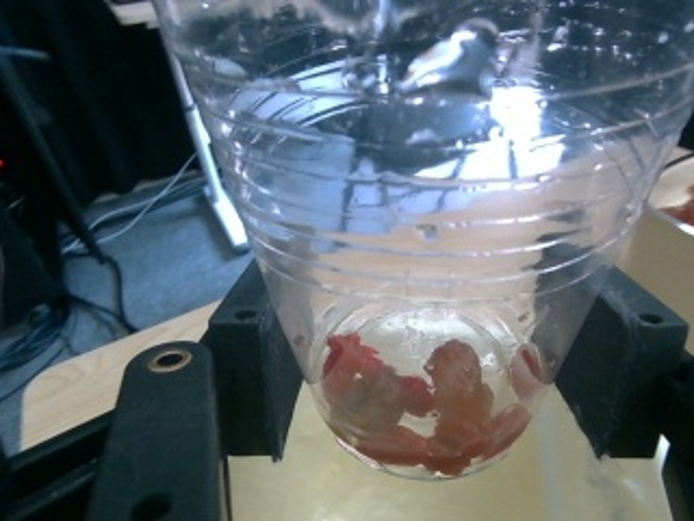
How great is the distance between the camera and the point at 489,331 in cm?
7.1

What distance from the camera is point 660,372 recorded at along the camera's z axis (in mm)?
73

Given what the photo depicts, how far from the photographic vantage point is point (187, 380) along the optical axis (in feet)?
0.222

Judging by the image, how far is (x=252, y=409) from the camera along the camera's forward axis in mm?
81

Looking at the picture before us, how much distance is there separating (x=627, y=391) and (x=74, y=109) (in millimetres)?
2098

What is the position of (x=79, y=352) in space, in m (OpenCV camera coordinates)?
(-0.738, 0.255, 1.354)

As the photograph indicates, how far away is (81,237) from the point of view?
1.413m

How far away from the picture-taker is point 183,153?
6.674ft

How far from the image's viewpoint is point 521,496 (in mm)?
283

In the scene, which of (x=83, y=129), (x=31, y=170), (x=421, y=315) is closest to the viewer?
(x=421, y=315)

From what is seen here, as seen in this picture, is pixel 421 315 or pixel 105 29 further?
pixel 105 29

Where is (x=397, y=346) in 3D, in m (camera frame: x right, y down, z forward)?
(0.008, 0.013, 0.073)

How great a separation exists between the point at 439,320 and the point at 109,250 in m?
1.901

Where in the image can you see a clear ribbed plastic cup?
[443, 196]

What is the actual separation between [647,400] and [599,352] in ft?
0.034

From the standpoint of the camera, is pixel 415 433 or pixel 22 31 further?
pixel 22 31

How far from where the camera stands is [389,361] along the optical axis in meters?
0.075

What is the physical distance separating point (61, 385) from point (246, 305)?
41.1cm
